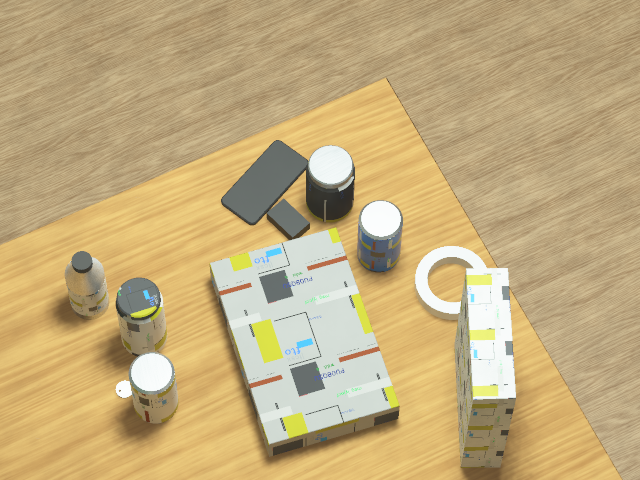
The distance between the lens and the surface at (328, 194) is 3.43 metres.
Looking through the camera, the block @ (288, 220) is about 3.50 metres away.
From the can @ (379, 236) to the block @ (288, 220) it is 0.18 metres.
